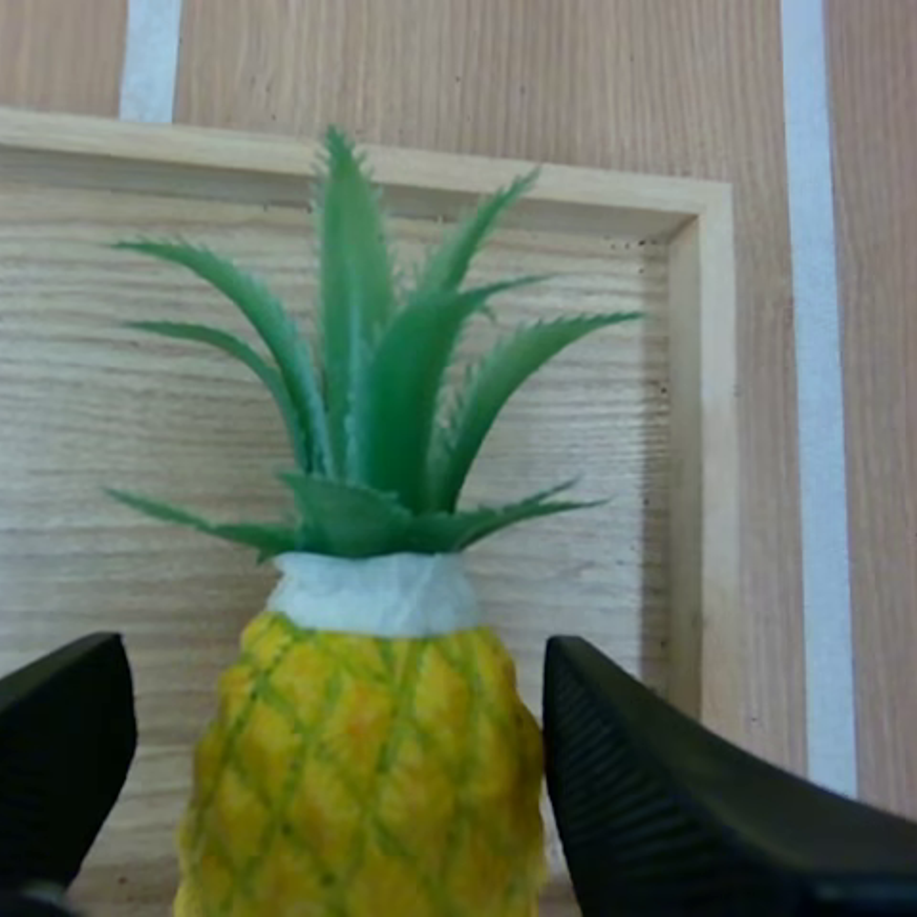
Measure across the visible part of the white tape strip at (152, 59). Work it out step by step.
True span ≈ 1.2 cm
Edge pixels: (125, 57), (176, 62)
Span in the image = √((176 − 125)² + (62 − 57)²) = 51 px
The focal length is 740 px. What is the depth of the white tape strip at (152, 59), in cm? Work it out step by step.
Depth = focal length × true span / span in the image = 740 × 1.2 / 51 = 17.4 cm
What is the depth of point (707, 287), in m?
0.15
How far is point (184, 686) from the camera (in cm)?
14.8
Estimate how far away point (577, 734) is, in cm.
9.8
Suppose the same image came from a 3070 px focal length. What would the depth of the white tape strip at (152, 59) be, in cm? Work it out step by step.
Depth = focal length × true span / span in the image = 3070 × 1.2 / 51 = 72.2 cm
